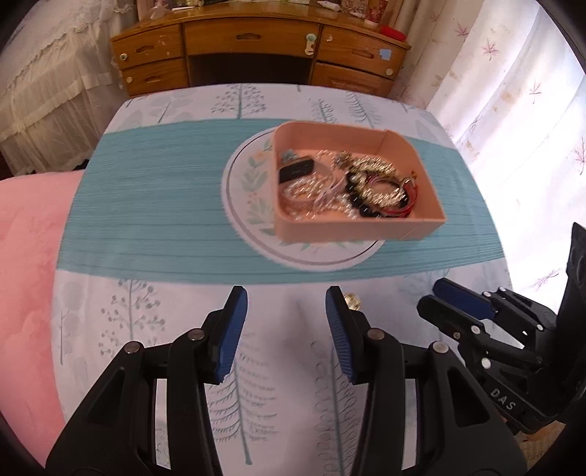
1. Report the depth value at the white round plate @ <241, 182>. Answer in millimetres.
approximately 243 mm
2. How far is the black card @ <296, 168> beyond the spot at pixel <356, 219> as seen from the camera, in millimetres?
approximately 51 mm
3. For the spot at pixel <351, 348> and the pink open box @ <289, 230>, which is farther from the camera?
the pink open box @ <289, 230>
